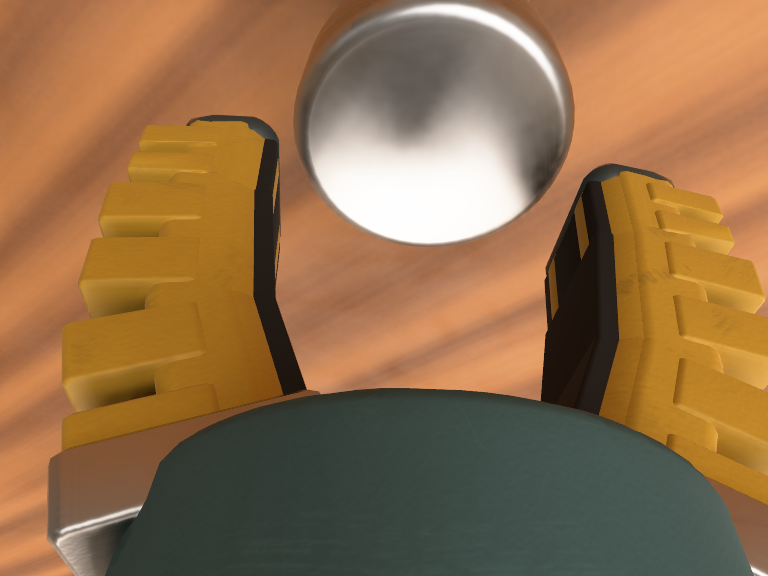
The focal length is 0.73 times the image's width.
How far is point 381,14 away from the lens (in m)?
0.102

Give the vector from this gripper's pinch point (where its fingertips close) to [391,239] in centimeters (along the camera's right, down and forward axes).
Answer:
(-0.6, 0.0, 2.1)

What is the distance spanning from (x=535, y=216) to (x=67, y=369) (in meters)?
0.159

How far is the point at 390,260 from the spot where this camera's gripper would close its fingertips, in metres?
0.093

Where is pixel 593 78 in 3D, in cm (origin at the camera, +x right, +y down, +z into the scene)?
(5.9, -5.9, 15.8)

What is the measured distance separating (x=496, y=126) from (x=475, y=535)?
9.4cm

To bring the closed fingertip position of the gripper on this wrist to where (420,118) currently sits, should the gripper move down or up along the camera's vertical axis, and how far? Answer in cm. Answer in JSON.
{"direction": "up", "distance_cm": 2.3}

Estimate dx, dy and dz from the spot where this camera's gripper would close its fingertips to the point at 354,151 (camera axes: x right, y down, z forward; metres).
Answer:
(-0.014, -0.017, 0.004)

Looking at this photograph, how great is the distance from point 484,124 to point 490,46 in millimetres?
16

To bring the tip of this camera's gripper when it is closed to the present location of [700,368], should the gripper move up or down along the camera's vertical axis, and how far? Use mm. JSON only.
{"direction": "down", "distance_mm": 23}

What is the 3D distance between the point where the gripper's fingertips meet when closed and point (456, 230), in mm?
20

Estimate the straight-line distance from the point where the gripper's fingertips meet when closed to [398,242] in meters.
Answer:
0.022

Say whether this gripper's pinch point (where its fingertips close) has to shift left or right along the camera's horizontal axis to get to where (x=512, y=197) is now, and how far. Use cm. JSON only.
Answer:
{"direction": "right", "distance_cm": 2.1}

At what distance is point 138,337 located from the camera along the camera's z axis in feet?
0.224

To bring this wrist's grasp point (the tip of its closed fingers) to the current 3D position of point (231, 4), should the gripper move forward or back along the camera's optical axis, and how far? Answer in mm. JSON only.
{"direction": "forward", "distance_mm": 32}

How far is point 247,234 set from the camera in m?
0.087

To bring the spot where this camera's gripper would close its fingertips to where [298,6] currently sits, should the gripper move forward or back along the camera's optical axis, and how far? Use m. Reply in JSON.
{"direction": "forward", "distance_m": 0.031}

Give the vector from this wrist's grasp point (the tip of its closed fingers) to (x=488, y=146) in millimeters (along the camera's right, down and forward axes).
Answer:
(14, -18, 1)

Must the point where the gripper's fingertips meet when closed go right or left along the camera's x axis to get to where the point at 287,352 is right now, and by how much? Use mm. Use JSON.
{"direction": "left", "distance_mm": 21}

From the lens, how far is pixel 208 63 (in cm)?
16.1
